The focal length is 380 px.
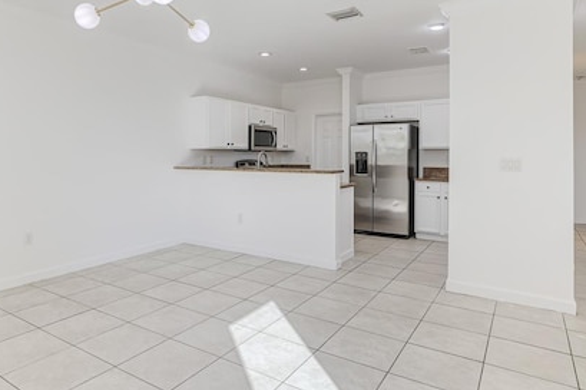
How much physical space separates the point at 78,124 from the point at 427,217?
482 centimetres

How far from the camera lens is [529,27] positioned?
3250mm

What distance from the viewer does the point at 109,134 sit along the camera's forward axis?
419cm

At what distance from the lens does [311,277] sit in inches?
159

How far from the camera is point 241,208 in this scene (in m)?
4.91

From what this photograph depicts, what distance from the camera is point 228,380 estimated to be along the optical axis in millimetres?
2202

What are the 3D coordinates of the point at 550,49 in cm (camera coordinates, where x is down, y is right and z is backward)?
(-118, 205, -320)

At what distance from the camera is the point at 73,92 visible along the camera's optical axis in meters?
3.77

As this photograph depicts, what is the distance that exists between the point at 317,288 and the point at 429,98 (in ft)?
12.9

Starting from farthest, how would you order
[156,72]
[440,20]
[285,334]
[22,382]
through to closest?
1. [156,72]
2. [440,20]
3. [285,334]
4. [22,382]

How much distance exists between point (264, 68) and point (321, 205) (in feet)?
9.28

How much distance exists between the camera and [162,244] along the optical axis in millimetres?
4987

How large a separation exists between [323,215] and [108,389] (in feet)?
9.04

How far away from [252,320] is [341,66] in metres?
4.35

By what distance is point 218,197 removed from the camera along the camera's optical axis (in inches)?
199

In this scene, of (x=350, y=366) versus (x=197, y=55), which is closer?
(x=350, y=366)

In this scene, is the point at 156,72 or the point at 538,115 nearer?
the point at 538,115

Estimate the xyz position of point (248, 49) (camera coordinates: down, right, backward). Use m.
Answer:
(-1.94, -0.61, -4.89)

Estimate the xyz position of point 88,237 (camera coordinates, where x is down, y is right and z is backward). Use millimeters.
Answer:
(455, -2261, -4068)

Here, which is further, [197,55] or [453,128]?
[197,55]

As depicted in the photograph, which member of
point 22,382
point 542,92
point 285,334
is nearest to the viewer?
point 22,382

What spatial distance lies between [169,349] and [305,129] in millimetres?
5414

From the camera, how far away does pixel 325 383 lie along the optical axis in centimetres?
222
